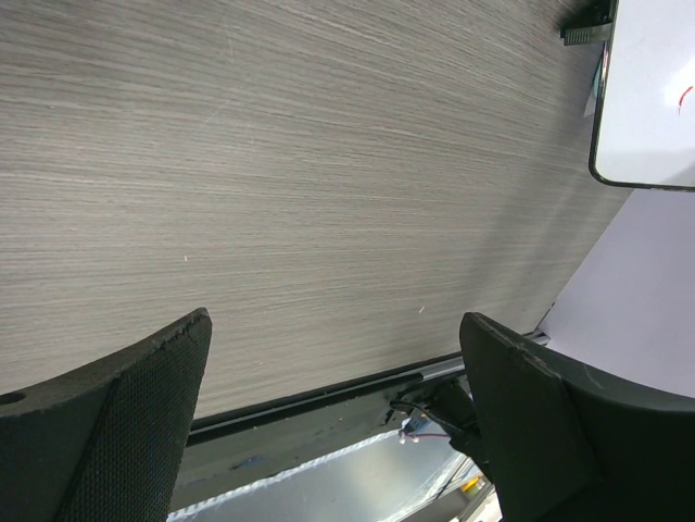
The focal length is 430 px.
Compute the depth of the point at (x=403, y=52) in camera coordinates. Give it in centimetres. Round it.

27 centimetres

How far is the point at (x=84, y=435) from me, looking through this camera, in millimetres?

75 millimetres

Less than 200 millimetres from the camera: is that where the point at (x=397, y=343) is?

no

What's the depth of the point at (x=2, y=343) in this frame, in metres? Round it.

0.24 metres

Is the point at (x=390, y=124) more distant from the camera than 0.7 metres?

no

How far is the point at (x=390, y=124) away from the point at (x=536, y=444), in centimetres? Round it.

25 centimetres

